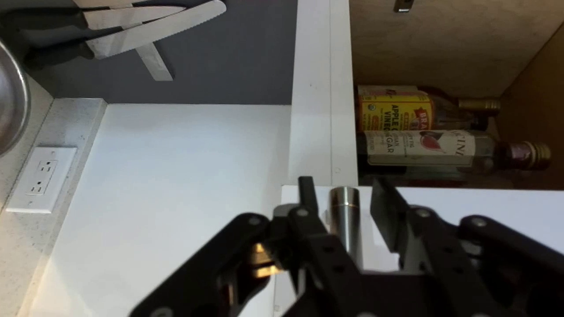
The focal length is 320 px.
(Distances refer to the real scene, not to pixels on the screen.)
(1) Find the distance between the point at <319, 254> and the point at <473, 304>.
Solution: 4 centimeters
(2) What is the depth value of the point at <319, 254>?
Solution: 9 centimeters
(3) how much farther is the point at <57, 215> compared to the point at <294, 27>
Solution: 8 centimeters
(4) How far back from the lens is the point at <473, 304>?
Solution: 7 centimeters
(5) Let me know the depth of the point at <432, 63>.
Solution: 48 centimeters
(6) At what distance from the camera does the point at <416, 296> appear?
Solution: 9 centimeters
